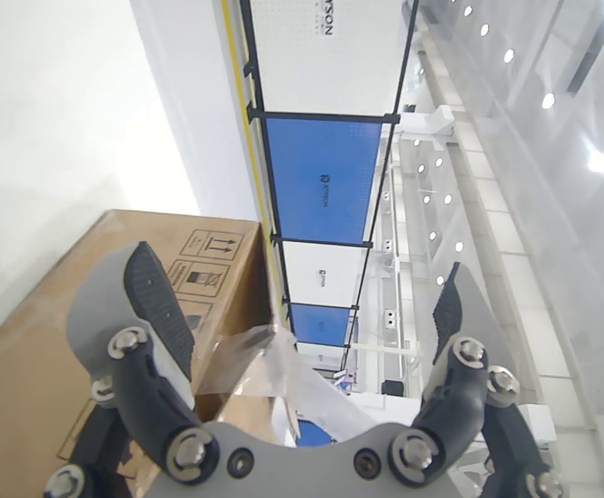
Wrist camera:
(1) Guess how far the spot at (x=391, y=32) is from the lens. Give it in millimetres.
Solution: That's 1861 millimetres.
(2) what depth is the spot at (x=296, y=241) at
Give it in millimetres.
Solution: Its depth is about 3517 millimetres.
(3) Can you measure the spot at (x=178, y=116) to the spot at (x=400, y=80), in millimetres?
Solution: ~1541 millimetres
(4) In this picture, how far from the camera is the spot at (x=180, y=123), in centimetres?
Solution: It's 143.1 centimetres away.
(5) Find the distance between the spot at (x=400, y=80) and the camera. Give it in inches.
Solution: Close to 82.0 inches.
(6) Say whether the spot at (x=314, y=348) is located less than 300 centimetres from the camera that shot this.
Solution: Nope
